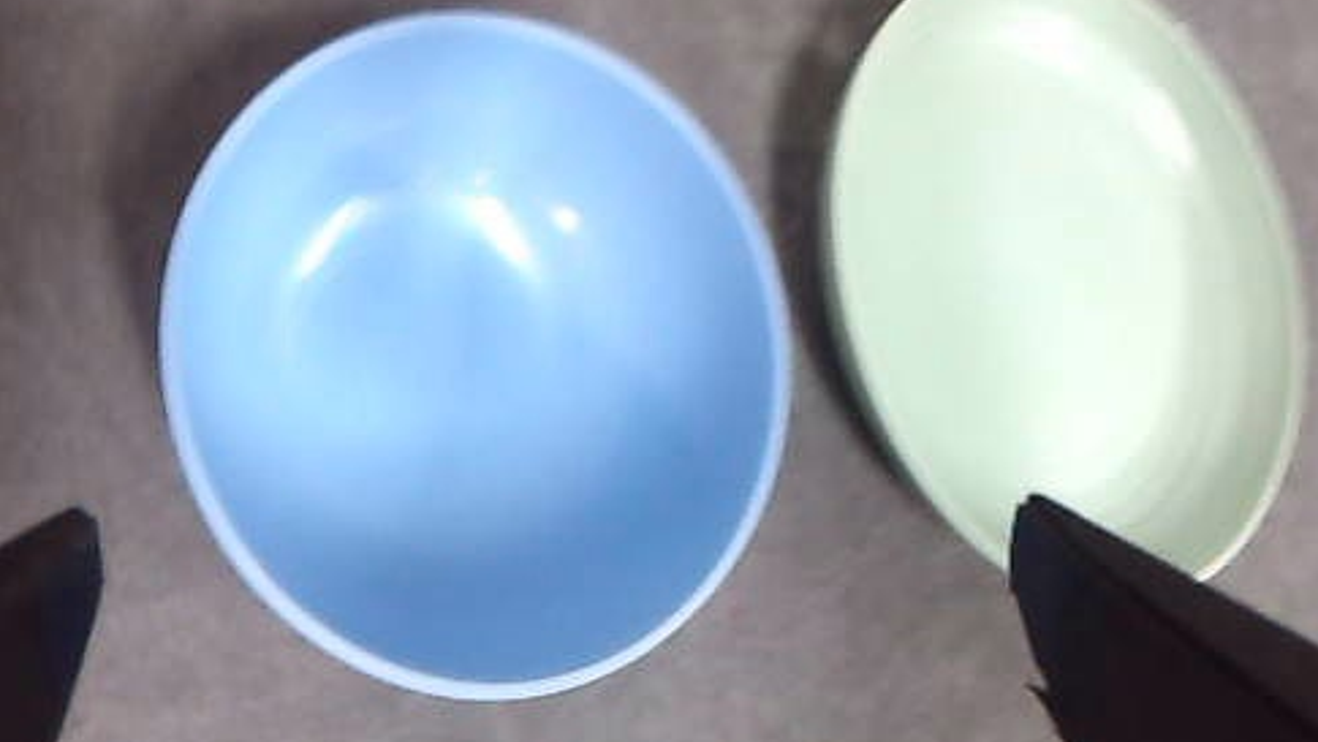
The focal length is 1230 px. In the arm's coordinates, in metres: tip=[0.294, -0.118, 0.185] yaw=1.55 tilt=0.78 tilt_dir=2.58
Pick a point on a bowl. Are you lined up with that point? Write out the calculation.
Bowl: at (474, 351)
Going straight down, the gripper lands at: (282, 569)
Error right in the image ≈ 0.055 m
Error up in the image ≈ 0.052 m
Image right, in the arm's axes = (cos(yaw), sin(yaw)) = (cos(1.55), sin(1.55)) = (0.021, 1.000)
Image up, in the arm's axes = (-sin(yaw), cos(yaw)) = (-1.000, 0.021)
Move = error right × image right + error up × image up = 0.055 × (0.021, 1.000) + 0.052 × (-1.000, 0.021) = (-0.051, 0.056) m
Target = tip + move = (0.294, -0.118) + (-0.051, 0.056) = (0.243, -0.062) m
Length of the move = √((-0.051)² + 0.056²) = 0.076 m
Lined up (within 0.02 m)? 0.076 ≥ 0.02, so no
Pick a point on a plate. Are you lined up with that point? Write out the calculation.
Plate: at (1063, 254)
Going straight down, the gripper lands at: (282, 569)
Error right in the image ≈ 0.256 m
Error up in the image ≈ 0.100 m
Image right, in the arm's axes = (cos(yaw), sin(yaw)) = (cos(1.55), sin(1.55)) = (0.021, 1.000)
Image up, in the arm's axes = (-sin(yaw), cos(yaw)) = (-1.000, 0.021)
Move = error right × image right + error up × image up = 0.256 × (0.021, 1.000) + 0.100 × (-1.000, 0.021) = (-0.095, 0.258) m
Target = tip + move = (0.294, -0.118) + (-0.095, 0.258) = (0.199, 0.140) m
Length of the move = √((-0.095)² + 0.258²) = 0.275 m
Lined up (within 0.02 m)? 0.275 ≥ 0.02, so no
